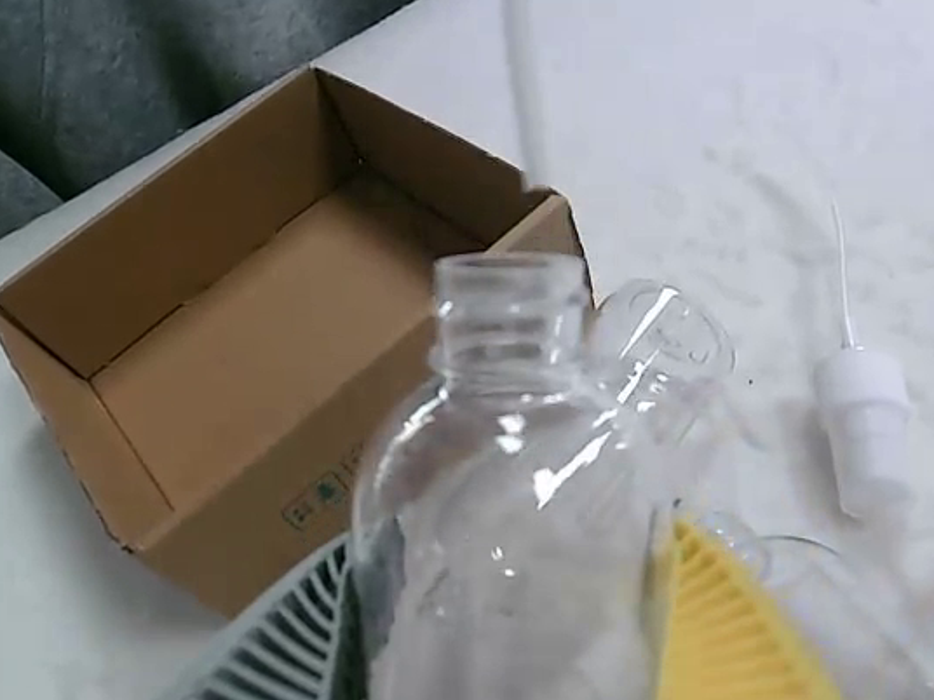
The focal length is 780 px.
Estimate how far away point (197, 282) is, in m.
0.415
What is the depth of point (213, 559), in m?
0.261
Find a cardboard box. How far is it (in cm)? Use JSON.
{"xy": [211, 345], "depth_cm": 38.9}
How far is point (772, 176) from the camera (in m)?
0.312
